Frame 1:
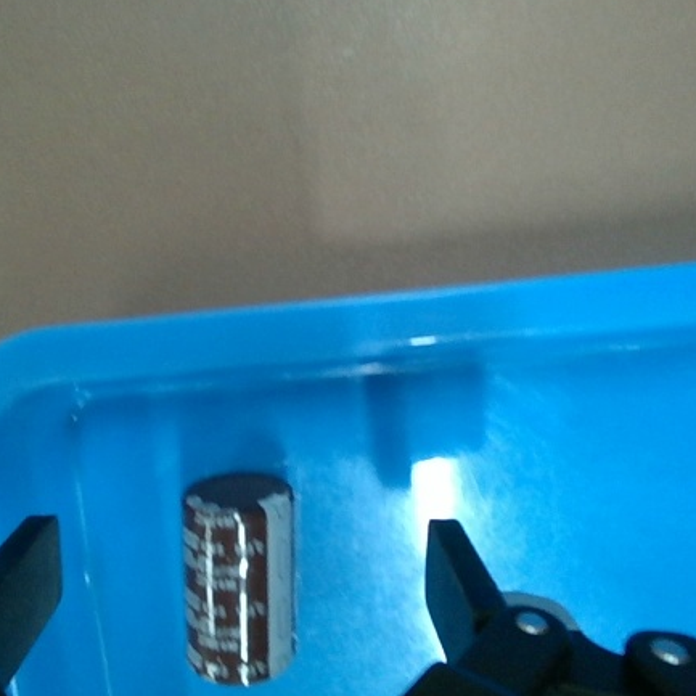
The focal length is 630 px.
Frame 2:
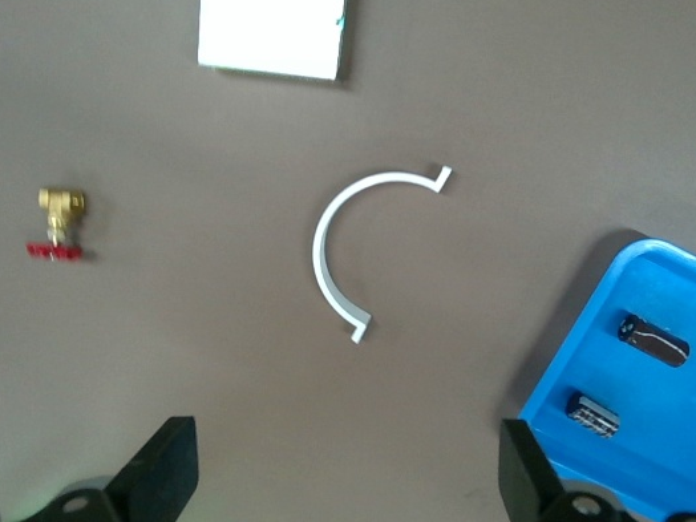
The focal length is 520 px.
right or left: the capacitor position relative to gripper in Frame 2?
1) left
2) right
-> 2
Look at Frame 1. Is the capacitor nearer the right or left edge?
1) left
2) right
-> 1
